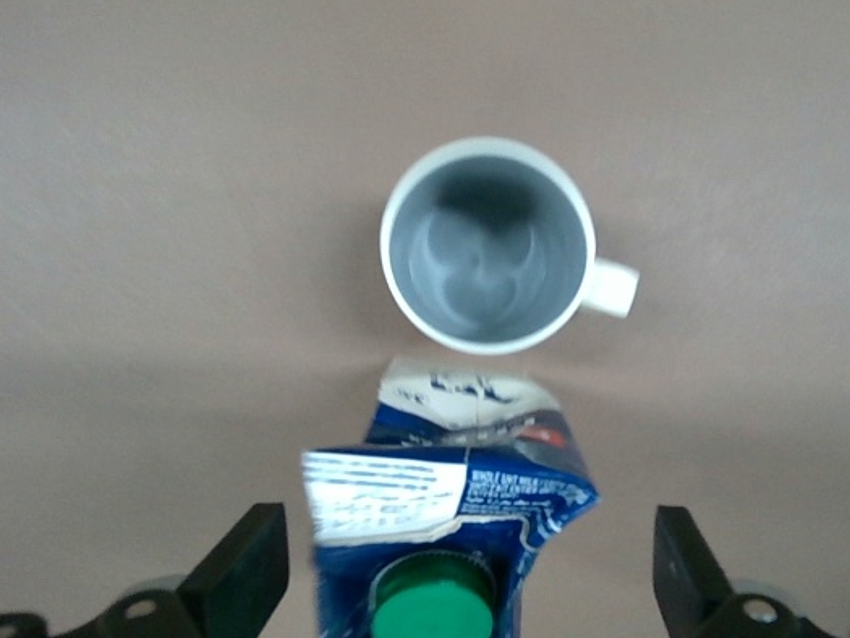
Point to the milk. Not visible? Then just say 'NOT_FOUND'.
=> (449, 536)
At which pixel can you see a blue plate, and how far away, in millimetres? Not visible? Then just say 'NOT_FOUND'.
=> NOT_FOUND
